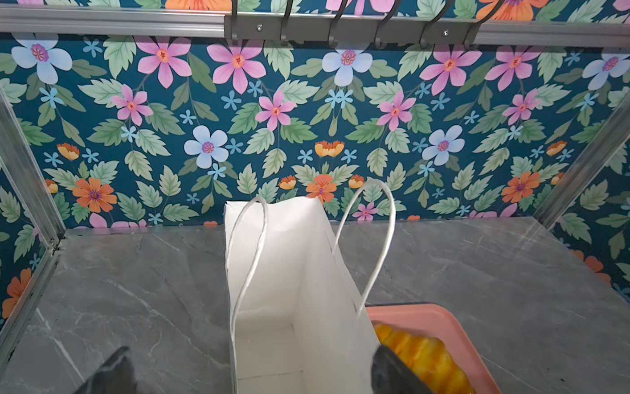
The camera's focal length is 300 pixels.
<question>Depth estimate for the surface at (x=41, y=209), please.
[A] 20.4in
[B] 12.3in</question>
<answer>A</answer>
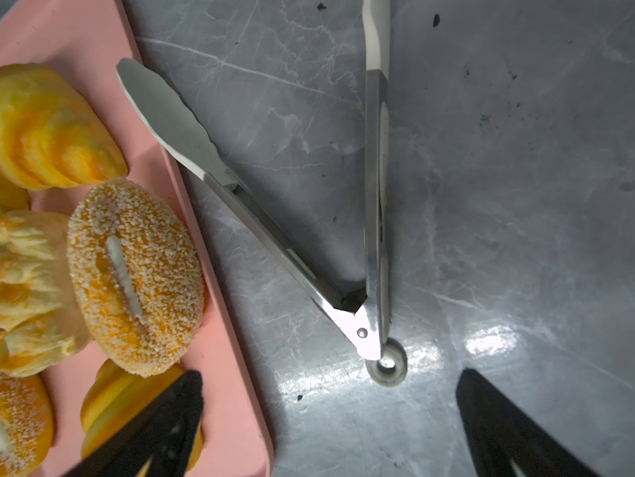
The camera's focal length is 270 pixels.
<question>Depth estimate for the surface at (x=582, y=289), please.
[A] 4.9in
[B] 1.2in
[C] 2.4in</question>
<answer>A</answer>
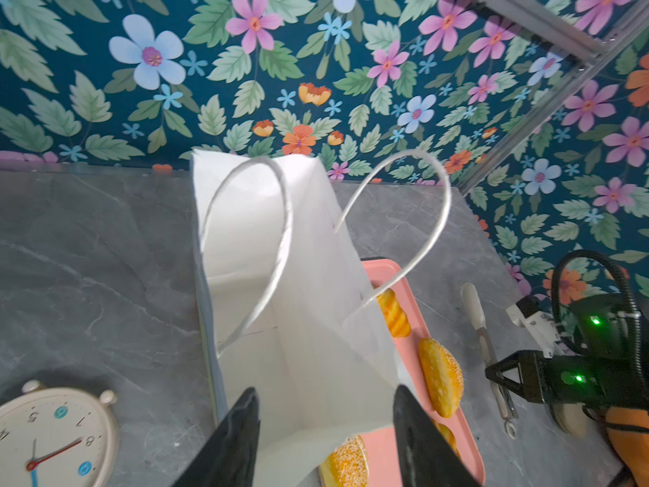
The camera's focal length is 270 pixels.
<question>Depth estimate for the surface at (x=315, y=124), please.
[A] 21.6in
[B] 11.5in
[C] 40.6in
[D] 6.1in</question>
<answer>A</answer>
